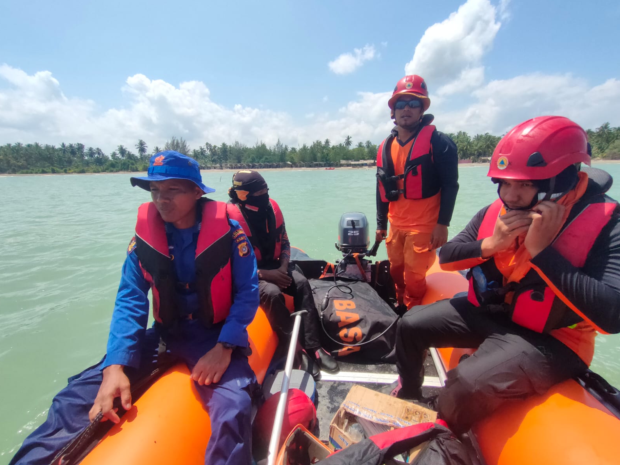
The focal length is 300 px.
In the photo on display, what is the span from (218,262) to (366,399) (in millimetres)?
1154

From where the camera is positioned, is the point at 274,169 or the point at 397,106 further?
the point at 274,169

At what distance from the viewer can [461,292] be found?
102 inches

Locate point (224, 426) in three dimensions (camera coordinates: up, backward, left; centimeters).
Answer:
(-84, -130, 37)

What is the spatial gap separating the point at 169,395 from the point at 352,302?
1.58m

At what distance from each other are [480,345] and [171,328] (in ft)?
5.50

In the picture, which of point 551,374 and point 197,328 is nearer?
point 551,374

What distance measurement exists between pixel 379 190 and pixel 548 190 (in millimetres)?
1828

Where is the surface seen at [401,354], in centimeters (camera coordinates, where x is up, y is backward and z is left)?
(-75, -187, -57)

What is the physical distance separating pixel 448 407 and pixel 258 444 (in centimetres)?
106

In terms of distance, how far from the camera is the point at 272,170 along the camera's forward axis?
7199 cm

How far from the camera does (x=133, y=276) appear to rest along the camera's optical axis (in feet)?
5.56

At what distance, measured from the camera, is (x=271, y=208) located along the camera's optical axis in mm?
2808

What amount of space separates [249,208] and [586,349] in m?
2.39

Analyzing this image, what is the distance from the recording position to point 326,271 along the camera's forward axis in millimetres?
3426

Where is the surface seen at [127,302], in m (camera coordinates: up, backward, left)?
(-0.37, -1.63, 0.98)

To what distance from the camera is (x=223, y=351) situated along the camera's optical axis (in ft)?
5.15

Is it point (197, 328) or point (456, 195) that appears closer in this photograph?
point (197, 328)

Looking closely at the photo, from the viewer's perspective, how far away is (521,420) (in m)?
1.27

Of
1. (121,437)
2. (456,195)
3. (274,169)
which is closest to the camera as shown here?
(121,437)

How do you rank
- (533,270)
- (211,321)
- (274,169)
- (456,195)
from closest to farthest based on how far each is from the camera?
(533,270) < (211,321) < (456,195) < (274,169)

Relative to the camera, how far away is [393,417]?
1629mm

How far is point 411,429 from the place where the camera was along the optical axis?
131 cm
